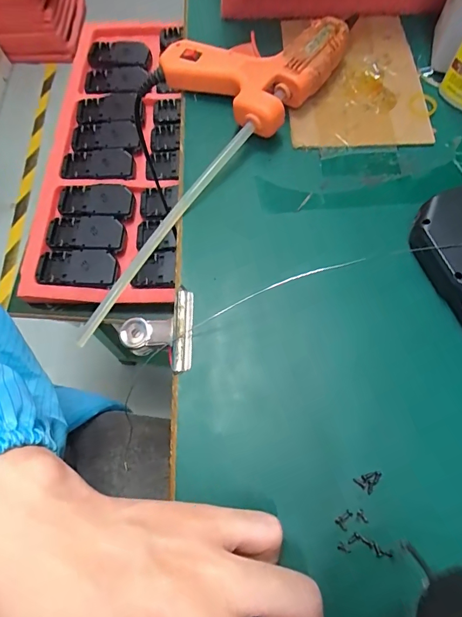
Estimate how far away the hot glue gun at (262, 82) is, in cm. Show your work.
Opposite edges: (159, 64), (349, 36)
Actual span ≈ 14.6 cm
Apparent span = √((349 − 159)² + (64 − 36)²) = 192 px
Focal length ≈ 410 px
Distance from the camera = focal length × actual span ÷ apparent span = 410 × 14.6 ÷ 192 = 31.2 cm
